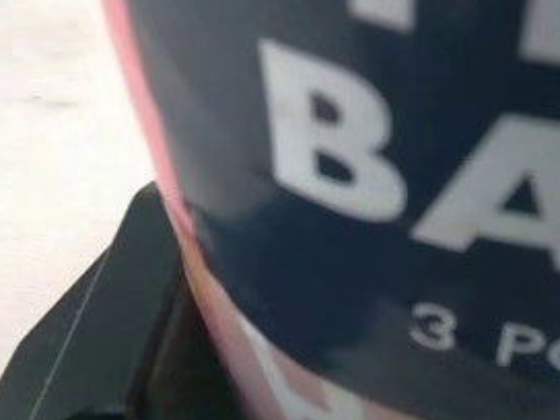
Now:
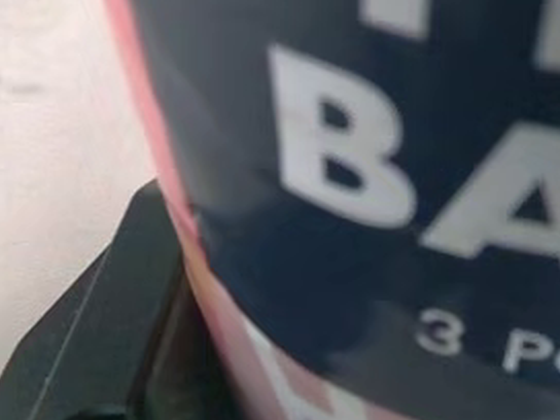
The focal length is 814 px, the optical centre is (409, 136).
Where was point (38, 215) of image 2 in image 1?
[66, 216]
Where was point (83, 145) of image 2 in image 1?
[112, 152]
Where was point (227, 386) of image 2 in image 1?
on the gripper
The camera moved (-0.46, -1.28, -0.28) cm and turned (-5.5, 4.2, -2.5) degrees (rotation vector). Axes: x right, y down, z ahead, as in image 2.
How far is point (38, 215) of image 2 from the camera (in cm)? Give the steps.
In image 1: (66, 216)
Lens distortion: small
Without the rotation = (66, 216) rotated by (5.5, -4.2, 2.5) degrees = (-7, 122)
Shift in y = 122 − 215 = -93 px
Pixels from centre = 122 − 136 = -14 px
Depth = (focal length × move down − pixels from centre × move ahead) ÷ shift = (814 × (-1.28) − (-14) × (-0.28)) ÷ (-93) = (-1041.92 − 3.92) ÷ (-93) = -1045.84 ÷ (-93) = 11.2 cm
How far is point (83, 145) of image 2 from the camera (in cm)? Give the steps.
In image 1: (112, 152)
Lens distortion: small
Without the rotation = (112, 152) rotated by (5.5, -4.2, 2.5) degrees = (42, 58)
Shift in y = 58 − 145 = -87 px
Pixels from centre = 58 − 136 = -78 px
Depth = (focal length × move down − pixels from centre × move ahead) ÷ shift = (814 × (-1.28) − (-78) × (-0.28)) ÷ (-87) = (-1041.92 − 21.84) ÷ (-87) = -1063.76 ÷ (-87) = 12.2 cm
